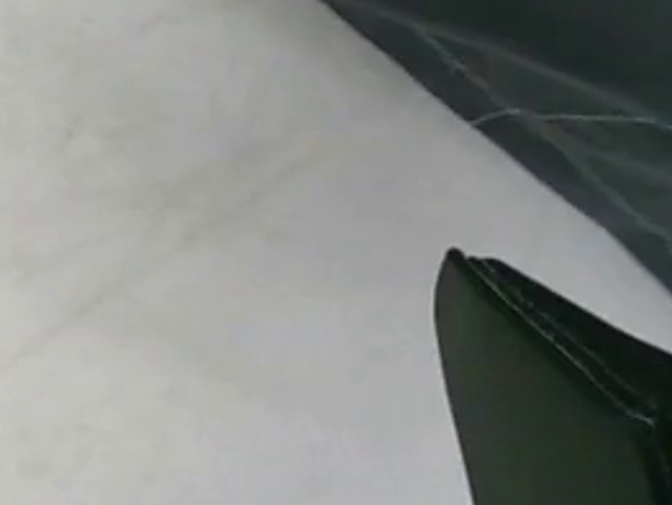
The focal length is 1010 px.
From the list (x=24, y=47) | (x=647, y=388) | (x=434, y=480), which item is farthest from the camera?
(x=434, y=480)

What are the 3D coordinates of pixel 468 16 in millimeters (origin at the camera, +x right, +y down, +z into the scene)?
(25, -45, 192)

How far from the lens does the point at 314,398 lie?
0.322 meters

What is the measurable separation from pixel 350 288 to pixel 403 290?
17 millimetres

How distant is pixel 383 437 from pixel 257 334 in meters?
0.059

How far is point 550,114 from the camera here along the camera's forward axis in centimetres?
24.6

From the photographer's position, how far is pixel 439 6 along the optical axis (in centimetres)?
19.2

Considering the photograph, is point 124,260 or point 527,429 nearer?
point 527,429

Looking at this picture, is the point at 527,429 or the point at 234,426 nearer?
the point at 527,429

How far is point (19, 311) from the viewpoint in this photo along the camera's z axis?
0.284 meters

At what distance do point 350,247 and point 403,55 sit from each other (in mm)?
60

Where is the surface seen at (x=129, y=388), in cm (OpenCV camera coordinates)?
(-6.3, 4.1, 30.5)

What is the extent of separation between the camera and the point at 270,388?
12.44 inches

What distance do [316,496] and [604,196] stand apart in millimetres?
135

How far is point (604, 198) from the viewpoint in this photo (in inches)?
11.41

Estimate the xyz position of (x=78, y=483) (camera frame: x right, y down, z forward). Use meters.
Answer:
(-0.082, 0.073, 0.320)

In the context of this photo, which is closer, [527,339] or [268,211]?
[527,339]

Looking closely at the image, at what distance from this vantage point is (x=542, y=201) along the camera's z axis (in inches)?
11.85

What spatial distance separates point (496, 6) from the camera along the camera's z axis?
0.611 ft

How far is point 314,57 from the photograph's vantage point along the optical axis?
0.264m

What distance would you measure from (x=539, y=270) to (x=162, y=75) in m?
0.130

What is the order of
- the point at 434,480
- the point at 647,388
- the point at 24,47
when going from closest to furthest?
the point at 647,388 → the point at 24,47 → the point at 434,480

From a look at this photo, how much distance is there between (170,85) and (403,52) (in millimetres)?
62
